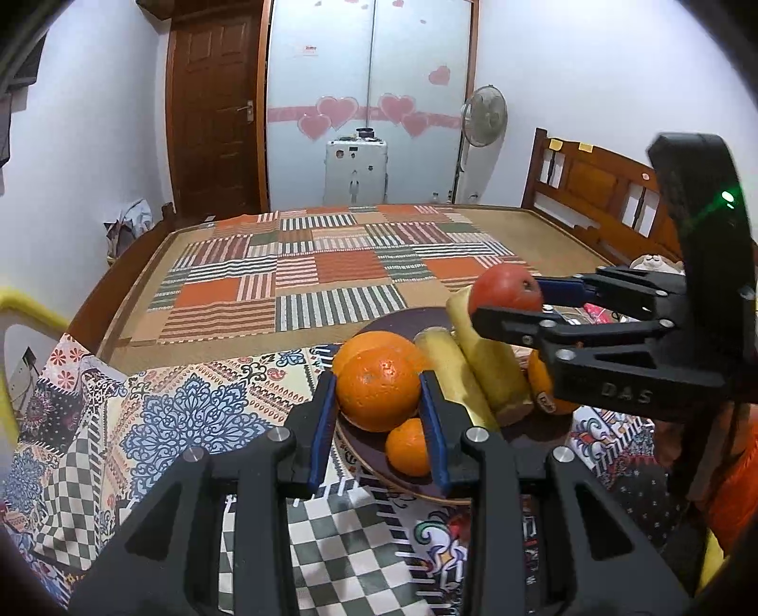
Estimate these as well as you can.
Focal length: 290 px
If the robot turned its wrist camera as little as possible so that the dark round plate at (540, 430) ended up dead centre, would it turn right or left? Right
Which half of the photo, right or left, would you crop off to keep the part of the dark round plate at (540, 430)? Left
